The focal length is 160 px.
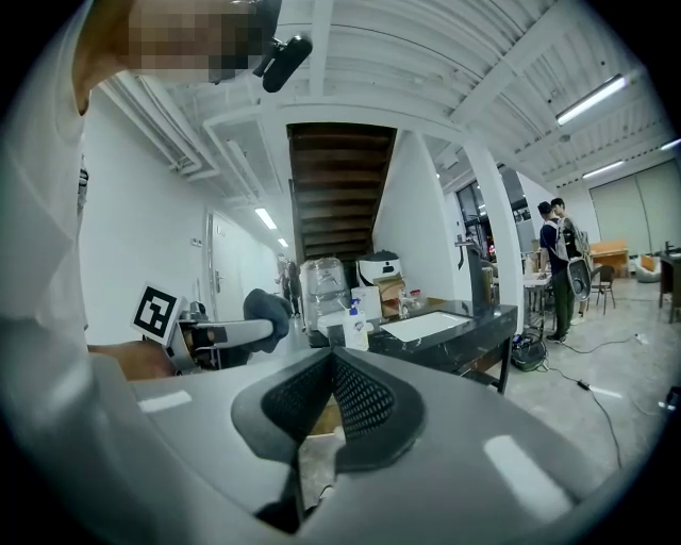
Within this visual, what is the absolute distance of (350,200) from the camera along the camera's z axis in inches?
89.10

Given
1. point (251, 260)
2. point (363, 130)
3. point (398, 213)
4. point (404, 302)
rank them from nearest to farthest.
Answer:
point (404, 302)
point (363, 130)
point (398, 213)
point (251, 260)

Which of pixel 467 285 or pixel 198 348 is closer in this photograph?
pixel 198 348

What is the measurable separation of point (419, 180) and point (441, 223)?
0.559 m

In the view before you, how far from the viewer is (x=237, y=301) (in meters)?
2.577

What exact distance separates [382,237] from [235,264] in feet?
8.657

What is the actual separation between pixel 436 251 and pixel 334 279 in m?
1.171

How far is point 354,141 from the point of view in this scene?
5.276 feet

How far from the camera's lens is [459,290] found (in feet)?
4.348

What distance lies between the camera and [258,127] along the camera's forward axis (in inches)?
51.11

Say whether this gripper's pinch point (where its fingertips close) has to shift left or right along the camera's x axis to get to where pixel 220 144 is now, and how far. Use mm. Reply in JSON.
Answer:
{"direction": "left", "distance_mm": 1150}

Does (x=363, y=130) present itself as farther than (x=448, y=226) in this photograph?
Yes

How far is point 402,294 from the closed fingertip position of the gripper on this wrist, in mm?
958

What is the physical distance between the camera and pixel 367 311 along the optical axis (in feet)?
5.083

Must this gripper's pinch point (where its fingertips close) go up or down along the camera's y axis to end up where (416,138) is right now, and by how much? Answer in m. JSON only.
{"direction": "up", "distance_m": 1.493}

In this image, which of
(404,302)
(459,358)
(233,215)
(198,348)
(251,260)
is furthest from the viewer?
(251,260)

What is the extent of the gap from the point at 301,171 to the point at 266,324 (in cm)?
215.0

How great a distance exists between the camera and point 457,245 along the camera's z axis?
146.0cm

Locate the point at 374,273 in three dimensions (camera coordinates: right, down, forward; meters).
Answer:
(0.448, 0.058, 1.915)

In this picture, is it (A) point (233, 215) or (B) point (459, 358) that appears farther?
(A) point (233, 215)

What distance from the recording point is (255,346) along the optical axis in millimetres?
197

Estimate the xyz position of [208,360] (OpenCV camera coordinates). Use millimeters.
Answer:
(-172, 123, 164)

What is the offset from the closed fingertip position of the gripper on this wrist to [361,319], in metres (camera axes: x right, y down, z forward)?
(0.094, 0.131, 0.448)

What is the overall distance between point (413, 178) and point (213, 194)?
2825 mm

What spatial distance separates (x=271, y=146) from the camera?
1463 mm

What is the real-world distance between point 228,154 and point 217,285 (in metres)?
1.724

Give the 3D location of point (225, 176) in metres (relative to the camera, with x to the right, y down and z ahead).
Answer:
(-1.542, -1.271, 1.784)
